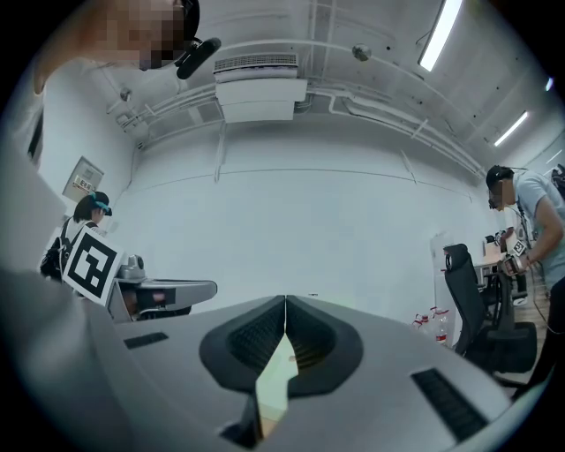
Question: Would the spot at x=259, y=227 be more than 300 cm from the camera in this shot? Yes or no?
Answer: no

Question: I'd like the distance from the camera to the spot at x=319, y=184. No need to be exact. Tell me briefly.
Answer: Looking through the camera, the spot at x=319, y=184 is about 1.34 m away.

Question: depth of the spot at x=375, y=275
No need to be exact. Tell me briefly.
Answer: Seen from the camera, the spot at x=375, y=275 lies at a depth of 1.08 m.

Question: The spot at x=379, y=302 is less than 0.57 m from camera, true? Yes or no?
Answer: no

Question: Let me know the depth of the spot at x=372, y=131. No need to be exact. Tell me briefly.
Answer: In this image, the depth of the spot at x=372, y=131 is roughly 1.75 m.

